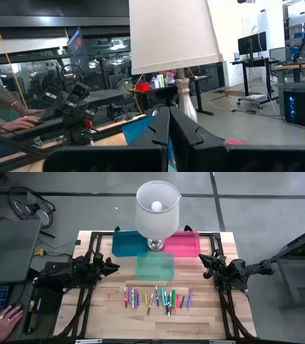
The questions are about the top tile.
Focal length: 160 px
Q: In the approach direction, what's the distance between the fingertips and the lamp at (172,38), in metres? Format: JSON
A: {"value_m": 0.214}
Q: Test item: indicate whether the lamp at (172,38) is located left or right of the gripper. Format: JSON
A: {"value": "right"}
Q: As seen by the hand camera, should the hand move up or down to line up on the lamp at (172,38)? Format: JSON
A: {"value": "up"}
